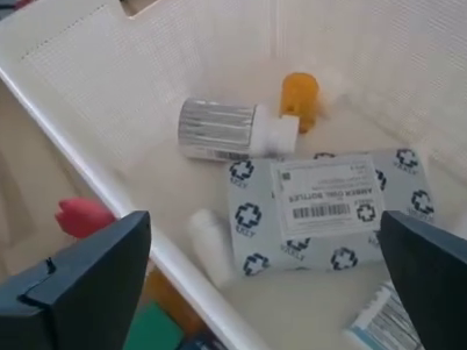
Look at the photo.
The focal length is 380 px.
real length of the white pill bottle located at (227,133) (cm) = 11.4
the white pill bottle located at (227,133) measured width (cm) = 5.3
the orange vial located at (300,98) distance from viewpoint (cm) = 39.3
